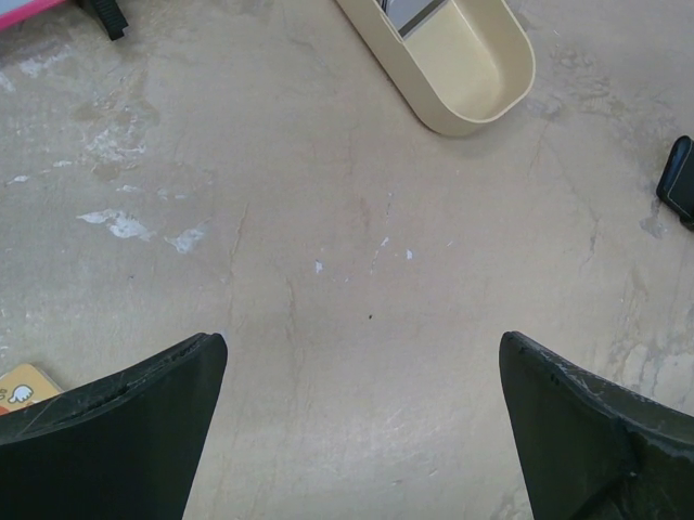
**Question:** Which way should I jog the tool to line it up with the small orange picture board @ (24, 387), left or right? Return JSON.
**Answer:** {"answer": "left"}

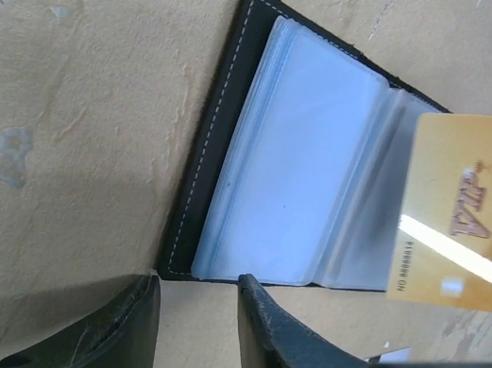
**Question:** Which way should I jog the tool to line it up with the orange-gold card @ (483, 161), left or right? Return JSON.
**Answer:** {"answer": "right"}

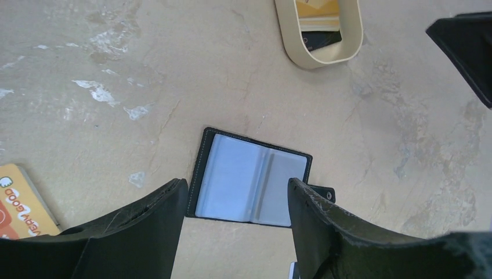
**Question:** Which way should I jog the tool to line it up with the orange-gold card, left or right? Return JSON.
**Answer:** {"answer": "left"}

